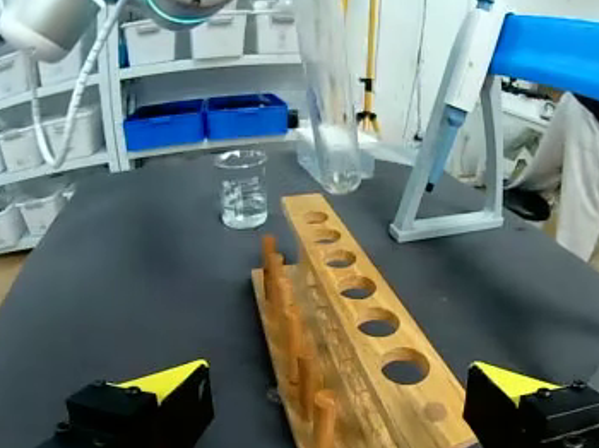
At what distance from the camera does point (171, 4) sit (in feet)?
0.802

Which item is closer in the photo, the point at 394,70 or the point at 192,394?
the point at 192,394

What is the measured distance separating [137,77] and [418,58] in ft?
6.338

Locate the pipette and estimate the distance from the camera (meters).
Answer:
(466, 55), 0.278 meters

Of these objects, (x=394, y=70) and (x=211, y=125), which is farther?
(x=394, y=70)

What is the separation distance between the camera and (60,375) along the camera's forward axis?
0.229 m

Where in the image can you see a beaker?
[243, 190]

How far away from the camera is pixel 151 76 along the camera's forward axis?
203.3cm

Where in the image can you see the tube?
[315,48]

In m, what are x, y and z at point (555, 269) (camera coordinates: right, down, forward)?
(0.294, 0.050, 0.339)

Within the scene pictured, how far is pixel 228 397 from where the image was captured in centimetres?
22.5

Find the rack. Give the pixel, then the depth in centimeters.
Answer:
[351, 336], 16.3 centimeters

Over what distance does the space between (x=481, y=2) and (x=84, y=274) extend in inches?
19.42

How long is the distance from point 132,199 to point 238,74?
187.9 cm

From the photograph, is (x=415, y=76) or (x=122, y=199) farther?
(x=415, y=76)

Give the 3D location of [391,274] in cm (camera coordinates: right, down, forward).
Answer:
(9.1, 5.0, 35.0)

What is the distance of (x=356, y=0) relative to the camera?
2.039m

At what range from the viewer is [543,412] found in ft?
0.186

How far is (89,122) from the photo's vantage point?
1.584m

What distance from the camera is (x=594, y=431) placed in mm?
51

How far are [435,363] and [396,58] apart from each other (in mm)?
2570
